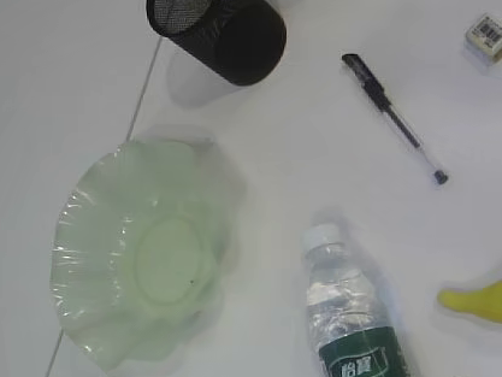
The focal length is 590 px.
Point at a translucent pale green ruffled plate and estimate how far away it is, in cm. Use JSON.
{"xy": [141, 240], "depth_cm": 62.0}
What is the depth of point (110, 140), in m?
0.67
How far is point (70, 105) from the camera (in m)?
0.72
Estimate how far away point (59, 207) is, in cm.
70.4
